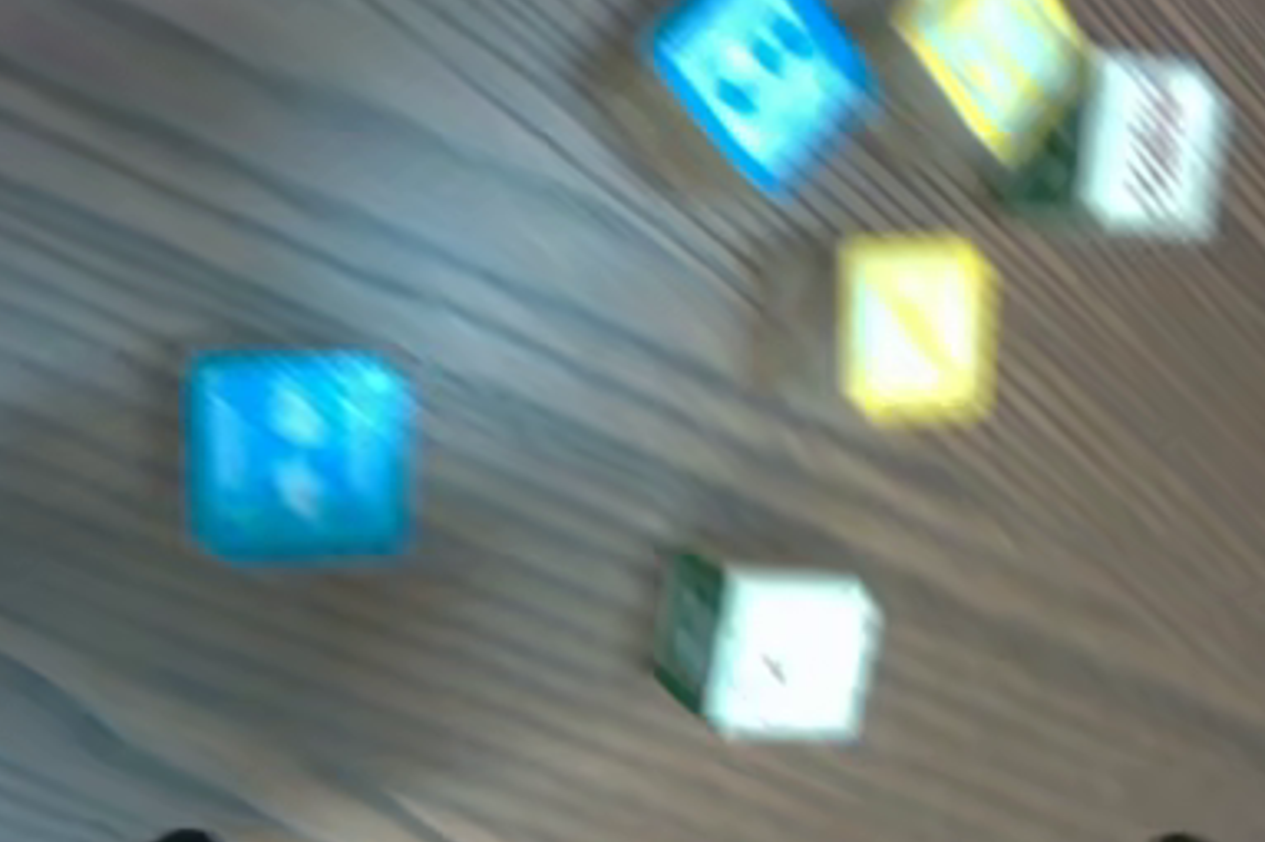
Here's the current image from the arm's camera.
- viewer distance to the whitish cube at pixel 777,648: 20.6 cm
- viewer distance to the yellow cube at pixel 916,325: 20.2 cm
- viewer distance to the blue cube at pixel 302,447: 16.5 cm
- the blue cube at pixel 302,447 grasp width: 3.4 cm
